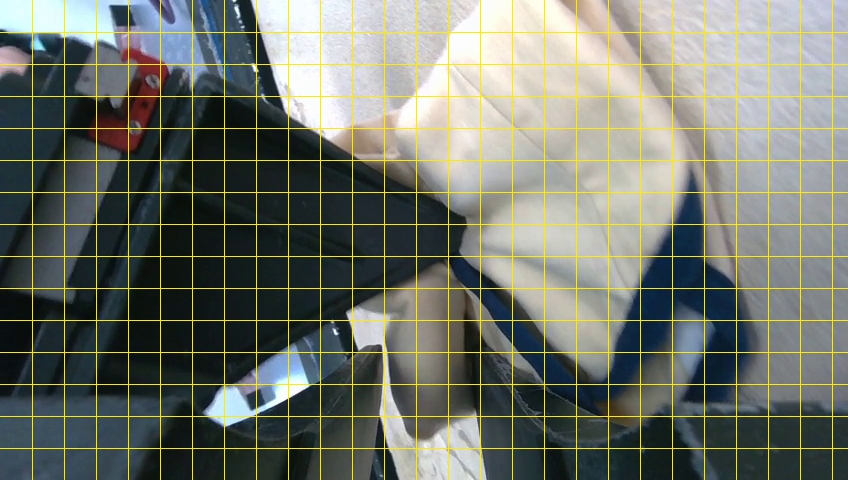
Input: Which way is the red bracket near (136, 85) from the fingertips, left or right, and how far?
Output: left: 5.3 centimetres
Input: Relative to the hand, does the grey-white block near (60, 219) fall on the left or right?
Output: left
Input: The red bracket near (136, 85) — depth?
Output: roughly 8.0 centimetres
